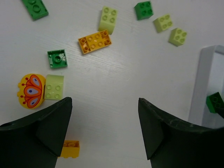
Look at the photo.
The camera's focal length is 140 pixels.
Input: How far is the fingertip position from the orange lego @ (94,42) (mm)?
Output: Distance is 168 millimetres.
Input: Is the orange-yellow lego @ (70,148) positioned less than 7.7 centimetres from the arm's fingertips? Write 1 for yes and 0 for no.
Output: 0
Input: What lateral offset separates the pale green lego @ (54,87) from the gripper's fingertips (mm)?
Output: 100 millimetres left, more or less.
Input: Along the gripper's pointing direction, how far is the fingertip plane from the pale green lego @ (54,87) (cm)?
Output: Close to 8.0 centimetres.
